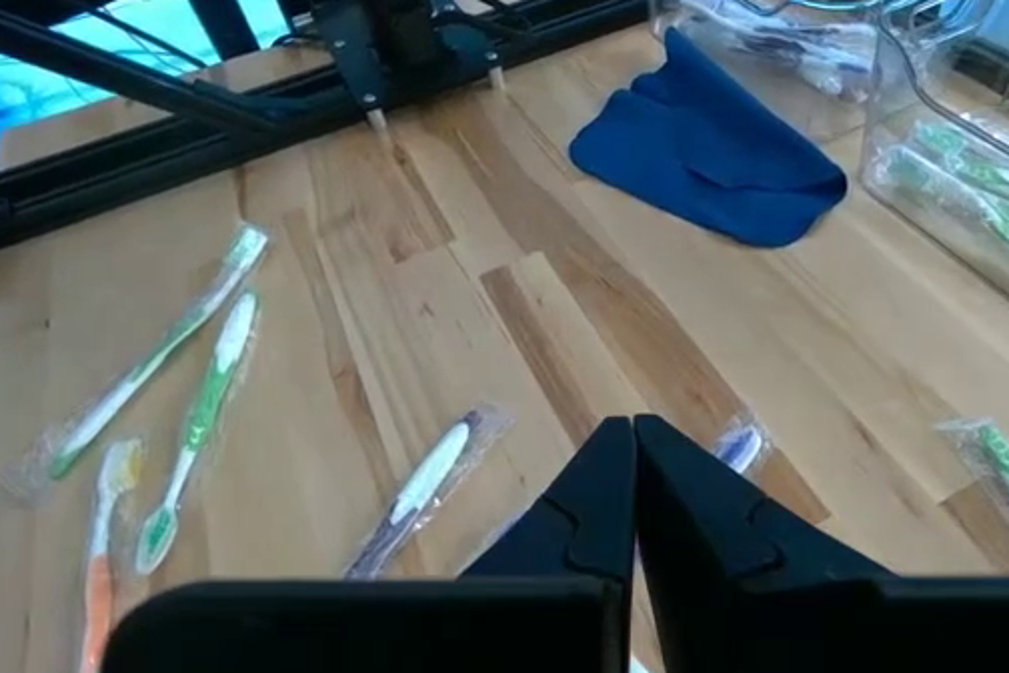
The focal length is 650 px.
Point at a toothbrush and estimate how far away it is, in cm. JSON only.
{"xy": [159, 527], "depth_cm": 31.5}
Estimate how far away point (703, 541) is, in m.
0.065
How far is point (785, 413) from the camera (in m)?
0.329
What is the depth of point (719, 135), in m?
0.469
